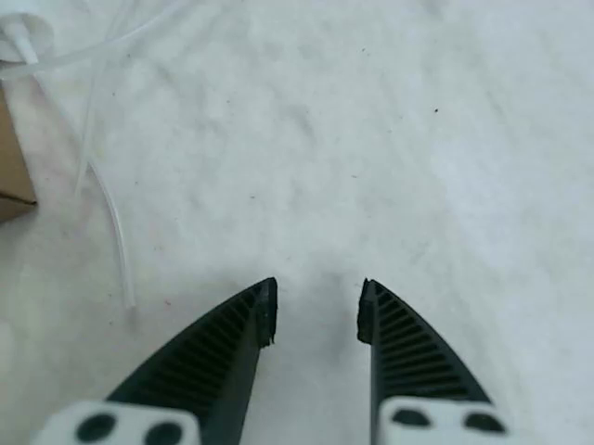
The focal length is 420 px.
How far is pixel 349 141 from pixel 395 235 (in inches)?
1.94

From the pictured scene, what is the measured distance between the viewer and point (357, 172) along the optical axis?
0.195 metres

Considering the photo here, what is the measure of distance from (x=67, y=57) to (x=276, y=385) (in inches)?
6.97

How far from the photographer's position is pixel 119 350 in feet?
0.589

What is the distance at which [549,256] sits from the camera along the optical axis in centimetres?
19.2

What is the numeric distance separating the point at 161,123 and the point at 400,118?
0.368ft

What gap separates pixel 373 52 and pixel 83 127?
140 mm

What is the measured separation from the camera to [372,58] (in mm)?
201

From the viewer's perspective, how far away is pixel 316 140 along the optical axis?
0.196 meters

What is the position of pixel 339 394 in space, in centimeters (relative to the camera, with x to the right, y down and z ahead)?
(1.5, 7.5, 18.2)

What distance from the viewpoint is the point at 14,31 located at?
188mm

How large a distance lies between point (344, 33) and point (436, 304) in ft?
0.441

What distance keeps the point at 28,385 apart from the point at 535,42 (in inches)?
11.06

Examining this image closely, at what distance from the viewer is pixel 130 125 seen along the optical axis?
0.194 m

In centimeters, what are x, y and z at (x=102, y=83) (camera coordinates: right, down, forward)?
(-9.4, -6.5, 19.6)

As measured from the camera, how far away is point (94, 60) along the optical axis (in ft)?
0.643

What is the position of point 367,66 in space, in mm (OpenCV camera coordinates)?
(30, -75, 201)

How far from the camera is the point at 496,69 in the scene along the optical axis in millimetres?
203
